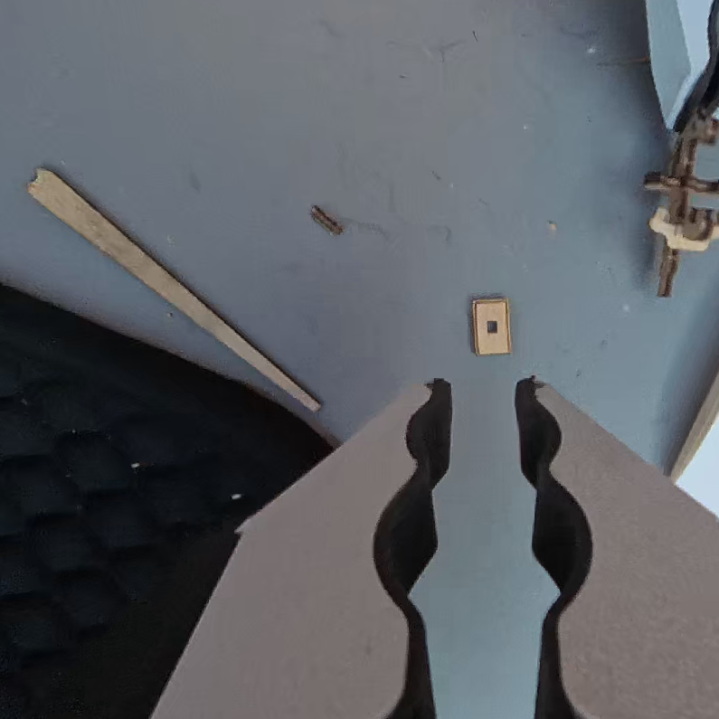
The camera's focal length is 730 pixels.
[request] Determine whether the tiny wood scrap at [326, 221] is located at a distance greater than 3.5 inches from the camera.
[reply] yep
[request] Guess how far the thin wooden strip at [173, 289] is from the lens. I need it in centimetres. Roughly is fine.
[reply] I'd say 21 centimetres.
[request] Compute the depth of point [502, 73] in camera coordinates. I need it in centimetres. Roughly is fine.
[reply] It's about 21 centimetres away.
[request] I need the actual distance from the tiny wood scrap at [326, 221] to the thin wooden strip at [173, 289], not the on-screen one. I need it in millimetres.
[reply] Looks like 45 millimetres.
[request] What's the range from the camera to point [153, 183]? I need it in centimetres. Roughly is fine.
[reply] I'd estimate 22 centimetres.
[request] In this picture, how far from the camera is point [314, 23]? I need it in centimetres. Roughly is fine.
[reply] That's 21 centimetres.
